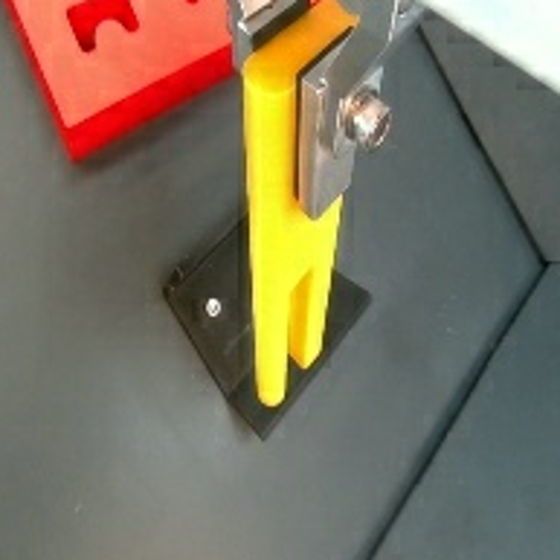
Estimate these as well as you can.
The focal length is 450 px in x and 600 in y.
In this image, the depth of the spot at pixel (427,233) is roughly 43.1 centimeters.
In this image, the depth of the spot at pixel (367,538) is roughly 37.1 centimeters.
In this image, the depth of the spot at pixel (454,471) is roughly 38.4 centimeters.
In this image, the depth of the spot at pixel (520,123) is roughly 44.6 centimeters.
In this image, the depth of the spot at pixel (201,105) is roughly 36.5 centimeters.
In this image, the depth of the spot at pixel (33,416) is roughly 29.7 centimeters.
